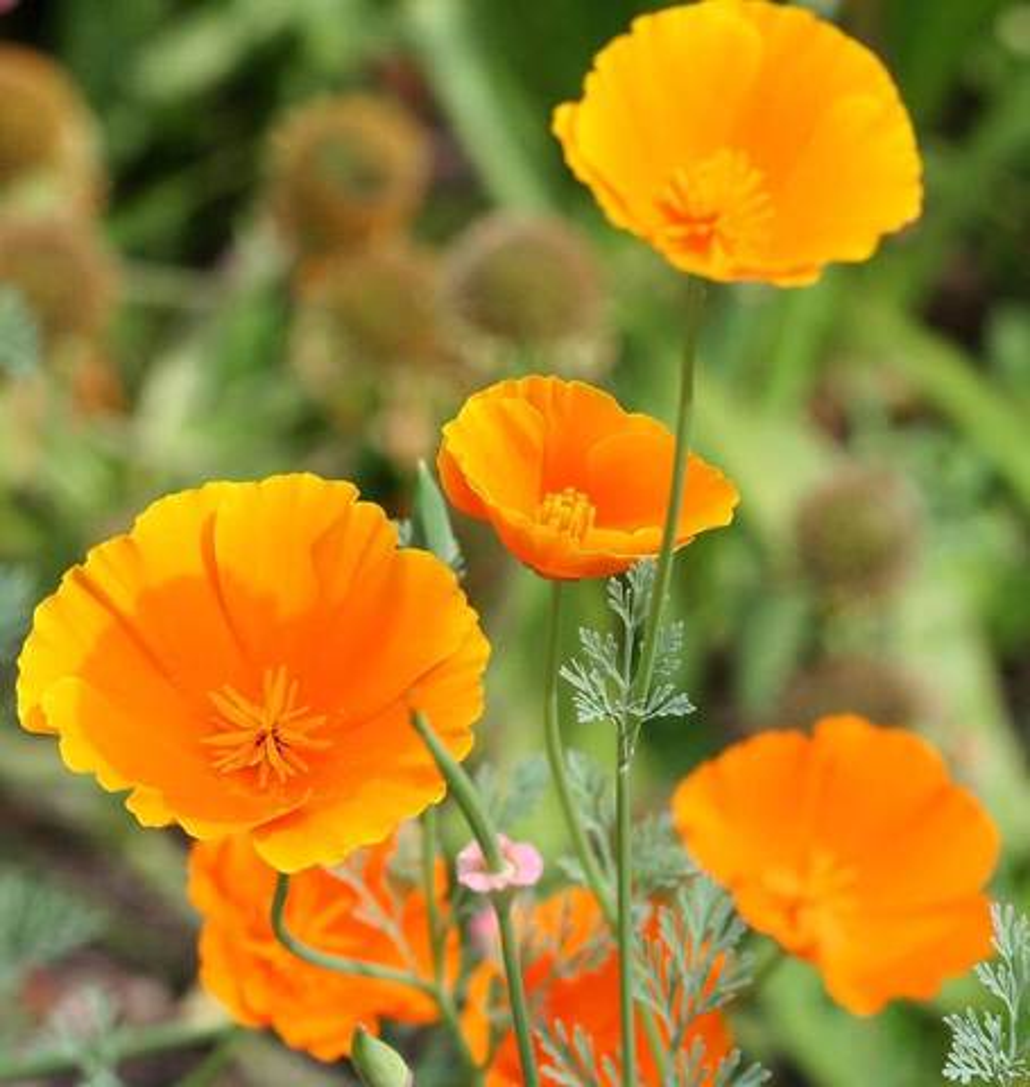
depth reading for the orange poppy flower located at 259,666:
489 mm
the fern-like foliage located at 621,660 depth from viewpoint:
494 mm
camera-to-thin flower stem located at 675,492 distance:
455 mm
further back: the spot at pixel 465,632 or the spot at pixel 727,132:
the spot at pixel 727,132
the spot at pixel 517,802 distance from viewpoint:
530 mm
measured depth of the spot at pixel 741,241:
509 mm
